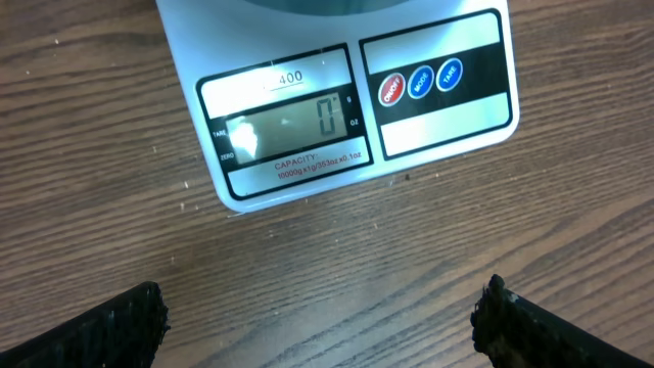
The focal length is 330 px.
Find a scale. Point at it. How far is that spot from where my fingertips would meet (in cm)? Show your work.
Where the fingertips would meet: at (325, 302), depth: about 9.5 cm
Scale: at (345, 90), depth: about 15.0 cm
Forward = object depth - fingertip depth = 15.0 - 9.5 = 5.5 cm
Right of the fingertips: about 0.9 cm
Down from the fingertips: about -7.6 cm
Straight-line distance = sqrt(forward^2 + right^2 + down^2) = sqrt(5.5^2 + 0.9^2 + (-7.6)^2) = 9.4 cm
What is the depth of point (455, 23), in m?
0.150
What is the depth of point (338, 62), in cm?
14.7
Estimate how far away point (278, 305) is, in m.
0.172
